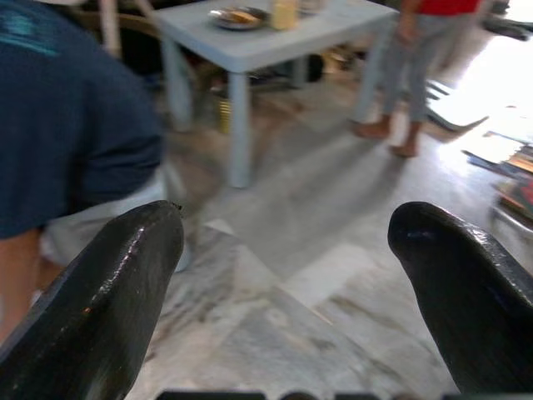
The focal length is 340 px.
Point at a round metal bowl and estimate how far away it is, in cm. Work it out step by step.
Pixel: (221, 17)
Endpoints: (211, 18), (266, 18)
Size in pixels = 266 - 211 = 55 px
Actual size ≈ 17.1 cm
Distance from the camera = focal length × actual size / size in pixels = 340 × 17.1 / 55 = 105.7 cm
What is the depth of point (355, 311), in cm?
90.3
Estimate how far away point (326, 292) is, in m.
0.934
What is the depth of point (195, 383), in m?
0.770
